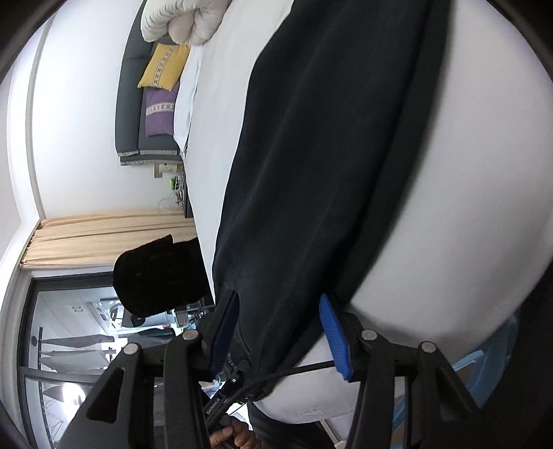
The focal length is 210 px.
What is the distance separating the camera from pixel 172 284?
4.471 ft

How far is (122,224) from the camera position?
180.8cm

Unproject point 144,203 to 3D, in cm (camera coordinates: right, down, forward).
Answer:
(-148.8, -39.9, 212.3)

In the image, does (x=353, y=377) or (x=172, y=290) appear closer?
(x=353, y=377)

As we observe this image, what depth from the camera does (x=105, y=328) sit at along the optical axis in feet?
6.319

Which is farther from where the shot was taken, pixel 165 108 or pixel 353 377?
pixel 165 108

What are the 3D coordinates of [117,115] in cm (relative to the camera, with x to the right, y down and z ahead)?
(-141.7, -111.1, 130.8)

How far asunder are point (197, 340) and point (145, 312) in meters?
1.601

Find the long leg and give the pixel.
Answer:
[328,155]

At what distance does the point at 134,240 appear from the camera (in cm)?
170.4

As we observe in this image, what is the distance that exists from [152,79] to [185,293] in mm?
1694

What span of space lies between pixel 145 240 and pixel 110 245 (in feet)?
1.235

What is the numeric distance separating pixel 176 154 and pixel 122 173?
0.682 meters

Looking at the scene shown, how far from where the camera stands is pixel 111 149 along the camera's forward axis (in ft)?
5.150

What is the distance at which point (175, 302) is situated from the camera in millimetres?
1351

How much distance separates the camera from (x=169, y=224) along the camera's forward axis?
6.470ft

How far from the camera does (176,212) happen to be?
2173mm

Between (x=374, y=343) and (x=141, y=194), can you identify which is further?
(x=141, y=194)
